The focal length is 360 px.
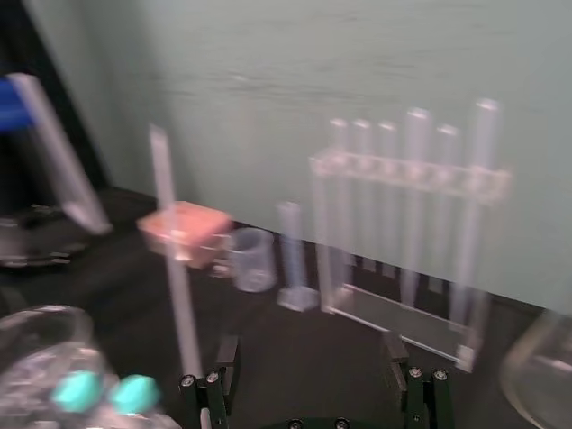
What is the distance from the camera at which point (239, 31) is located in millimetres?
771

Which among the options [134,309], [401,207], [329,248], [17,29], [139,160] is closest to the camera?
[329,248]

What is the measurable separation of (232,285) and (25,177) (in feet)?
2.908

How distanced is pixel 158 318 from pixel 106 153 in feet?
3.901

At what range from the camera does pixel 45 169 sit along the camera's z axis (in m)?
0.897

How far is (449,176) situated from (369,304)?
0.629 ft

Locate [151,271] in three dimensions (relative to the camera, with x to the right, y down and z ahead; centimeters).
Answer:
(-20.1, 8.6, 53.2)

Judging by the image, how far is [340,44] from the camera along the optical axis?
2.128 ft

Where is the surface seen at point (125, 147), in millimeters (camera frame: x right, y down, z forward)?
(-590, -247, 1311)

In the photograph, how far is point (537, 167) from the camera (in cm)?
54.2

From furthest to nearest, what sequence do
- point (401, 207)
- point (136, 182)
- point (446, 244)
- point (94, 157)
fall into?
point (136, 182) > point (94, 157) > point (401, 207) > point (446, 244)

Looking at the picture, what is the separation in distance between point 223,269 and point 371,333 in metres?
0.227

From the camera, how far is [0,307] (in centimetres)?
50.0

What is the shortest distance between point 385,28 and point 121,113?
962mm

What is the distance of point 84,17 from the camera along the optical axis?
1090 mm

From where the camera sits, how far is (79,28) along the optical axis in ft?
3.713

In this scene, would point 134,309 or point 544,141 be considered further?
point 544,141

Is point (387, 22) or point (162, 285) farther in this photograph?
point (387, 22)

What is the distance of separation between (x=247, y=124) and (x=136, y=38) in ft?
1.409

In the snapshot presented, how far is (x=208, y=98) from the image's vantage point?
3.032 ft

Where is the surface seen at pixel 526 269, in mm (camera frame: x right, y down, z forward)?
(427, 97, 617)

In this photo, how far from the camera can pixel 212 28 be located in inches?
32.02

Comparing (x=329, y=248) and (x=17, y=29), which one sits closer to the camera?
(x=329, y=248)
